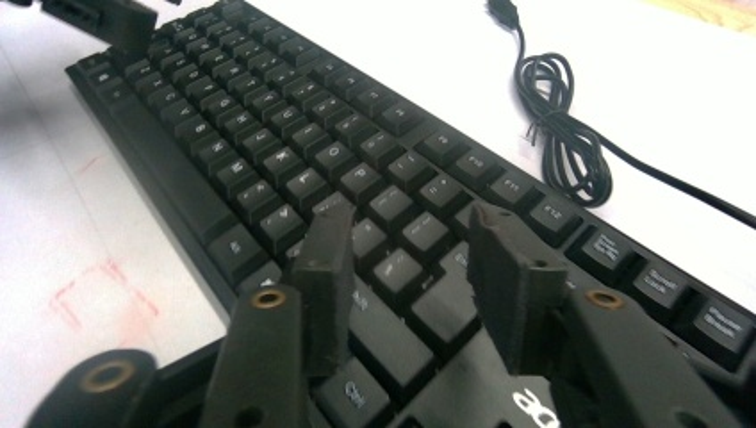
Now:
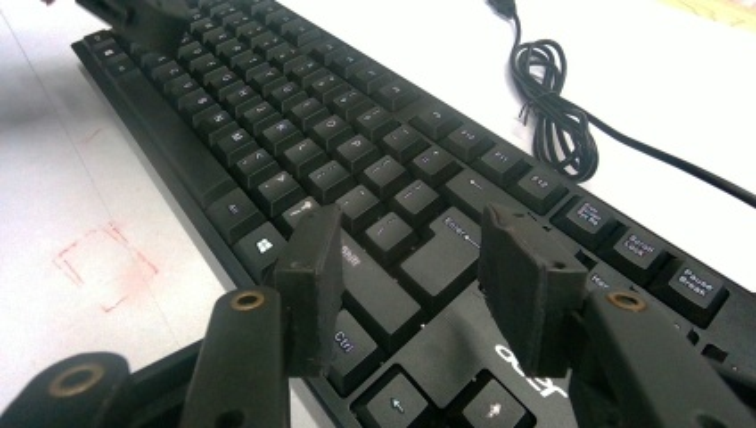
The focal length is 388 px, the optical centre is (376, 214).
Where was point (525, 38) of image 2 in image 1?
[529, 51]
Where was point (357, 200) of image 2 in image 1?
[363, 236]
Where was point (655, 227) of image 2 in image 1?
[672, 253]
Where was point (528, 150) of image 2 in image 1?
[539, 175]
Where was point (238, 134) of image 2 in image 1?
[237, 165]
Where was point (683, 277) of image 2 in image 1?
[709, 315]
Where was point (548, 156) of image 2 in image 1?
[559, 180]
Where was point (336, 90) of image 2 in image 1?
[337, 114]
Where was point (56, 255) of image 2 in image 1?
[52, 297]
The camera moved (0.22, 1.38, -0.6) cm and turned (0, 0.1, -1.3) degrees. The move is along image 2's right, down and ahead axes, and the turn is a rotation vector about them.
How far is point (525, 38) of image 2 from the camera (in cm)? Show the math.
Match in image 1: (529, 51)
Lens distortion: small
With the camera's turn undone = (529, 51) rotated by (0, -0.1, 1.3) degrees = (532, 55)
Parallax in y = 55 - 38 = 17 px
Pixels from centre = 55 - 214 = -159 px
Depth = (focal length * move down - pixels from centre * move ahead) / parallax = (388 * 1.38 - (-159) * (-0.6)) / 17 = (535.44 - 95.4) / 17 = 440.04 / 17 = 25.9 cm
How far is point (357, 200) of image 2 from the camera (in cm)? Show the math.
Match in image 1: (363, 236)
Lens distortion: small
With the camera's turn undone = (363, 236) rotated by (0, -0.1, 1.3) degrees = (362, 236)
Parallax in y = 236 - 200 = 36 px
Pixels from centre = 236 - 214 = 22 px
Depth = (focal length * move down - pixels from centre * move ahead) / parallax = (388 * 1.38 - 22 * (-0.6)) / 36 = (535.44 - (-13.2)) / 36 = 548.64 / 36 = 15.2 cm
